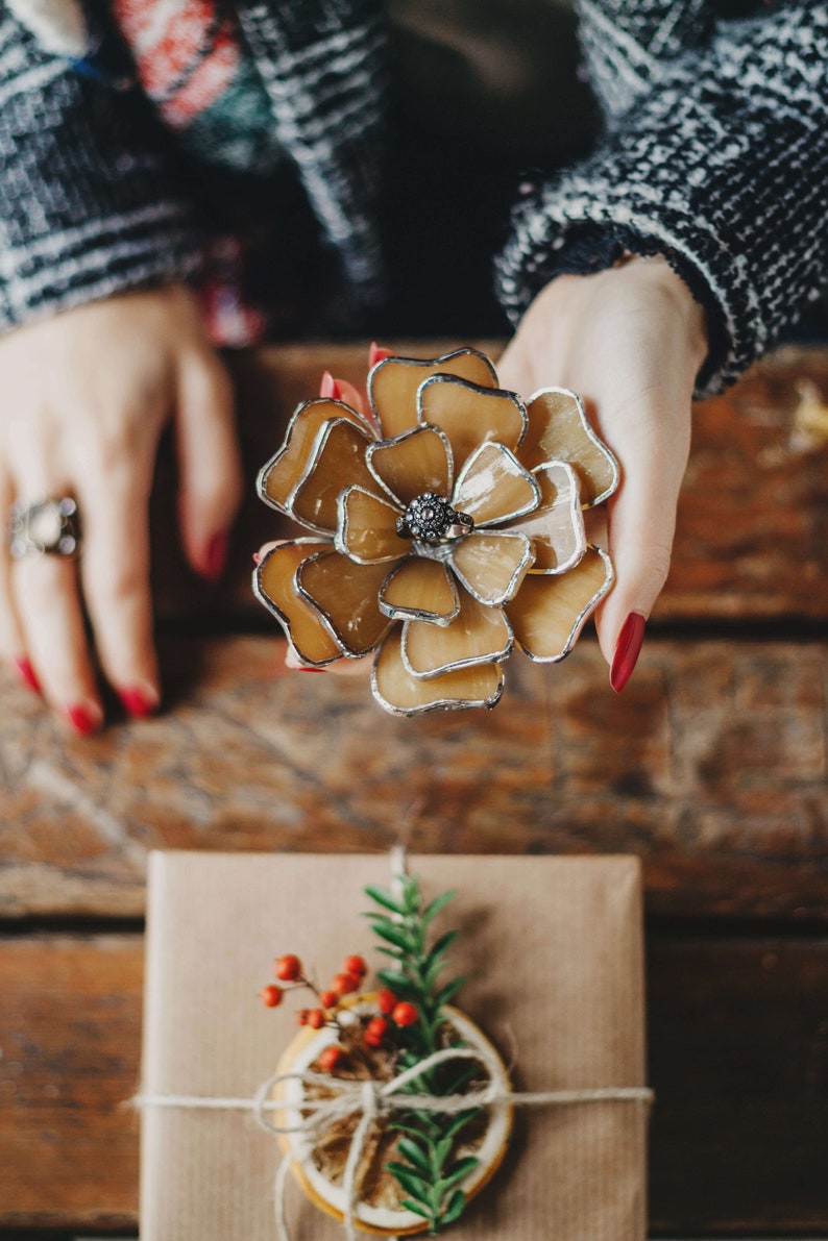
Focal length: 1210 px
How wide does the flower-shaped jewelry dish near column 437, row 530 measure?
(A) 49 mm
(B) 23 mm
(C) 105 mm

(C)

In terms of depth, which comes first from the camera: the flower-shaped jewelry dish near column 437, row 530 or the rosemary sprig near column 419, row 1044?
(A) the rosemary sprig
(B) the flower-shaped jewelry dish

(B)

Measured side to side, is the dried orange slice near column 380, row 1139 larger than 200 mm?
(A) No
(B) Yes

(A)

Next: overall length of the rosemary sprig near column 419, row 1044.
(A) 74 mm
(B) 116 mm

(B)

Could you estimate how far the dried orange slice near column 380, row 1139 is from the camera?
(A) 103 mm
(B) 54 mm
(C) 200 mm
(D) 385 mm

(D)

